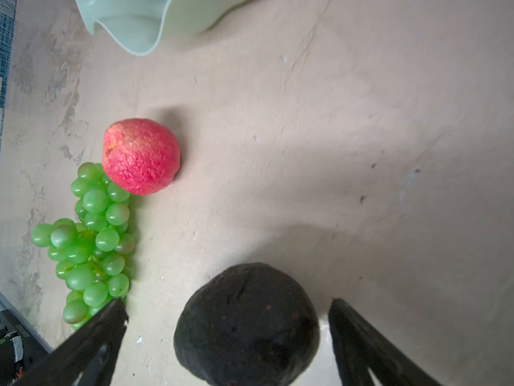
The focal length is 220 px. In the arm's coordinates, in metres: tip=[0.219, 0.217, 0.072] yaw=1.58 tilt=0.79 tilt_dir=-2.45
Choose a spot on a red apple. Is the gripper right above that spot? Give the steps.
Red apple: pixel (141, 153)
Going straight down, the gripper lands at: (230, 310)
Error right in the image ~ -0.079 m
Error up in the image ~ 0.082 m
Image right, in the arm's axes = (cos(yaw), sin(yaw)) = (cos(1.58), sin(1.58)) = (-0.009, 1.000)
Image up, in the arm's axes = (-sin(yaw), cos(yaw)) = (-1.000, -0.009)
Move = error right * image right + error up * image up = -0.079 * (-0.009, 1.000) + 0.082 * (-1.000, -0.009) = (-0.081, -0.080) m
Target = tip + move = (0.219, 0.217) + (-0.081, -0.080) = (0.138, 0.137) m
Distance to move = sqrt((-0.081)**2 + (-0.080)**2) = 0.114 m
Lined up (within 0.02 m)? 0.114 >= 0.02, so no
